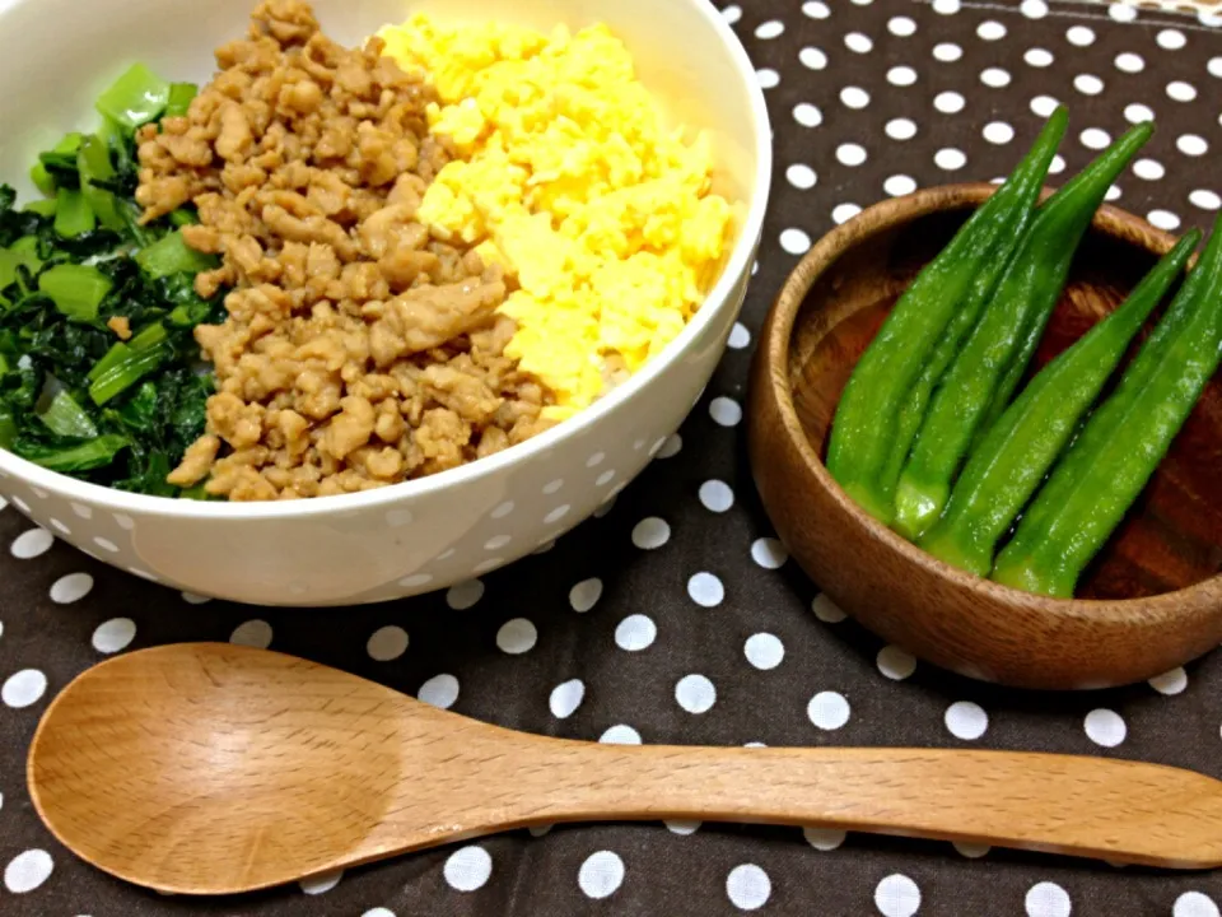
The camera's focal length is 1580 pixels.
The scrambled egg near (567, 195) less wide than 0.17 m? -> yep
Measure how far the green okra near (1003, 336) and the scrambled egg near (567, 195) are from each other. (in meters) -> about 0.087 m
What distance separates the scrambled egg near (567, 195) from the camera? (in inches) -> about 11.5 in
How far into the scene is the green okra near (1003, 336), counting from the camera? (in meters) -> about 0.300 m
